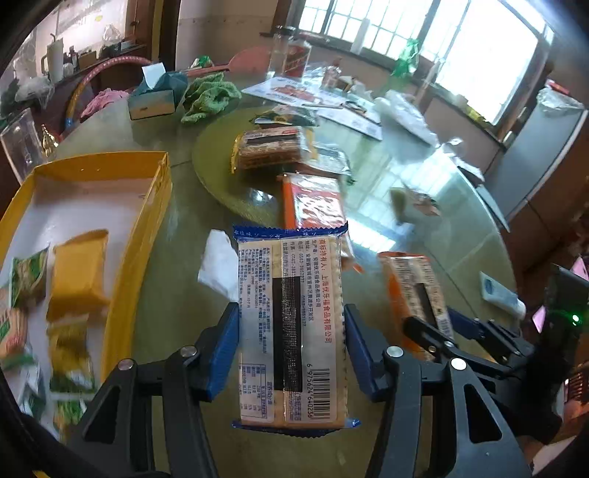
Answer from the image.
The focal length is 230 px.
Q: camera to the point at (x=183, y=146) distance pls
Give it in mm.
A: 264
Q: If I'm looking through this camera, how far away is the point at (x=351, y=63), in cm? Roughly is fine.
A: 105
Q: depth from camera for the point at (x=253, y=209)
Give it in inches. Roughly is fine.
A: 9
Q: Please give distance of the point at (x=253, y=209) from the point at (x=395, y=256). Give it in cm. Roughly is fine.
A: 15
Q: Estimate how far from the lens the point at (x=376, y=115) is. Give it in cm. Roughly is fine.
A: 50
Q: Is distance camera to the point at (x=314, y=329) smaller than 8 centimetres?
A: No
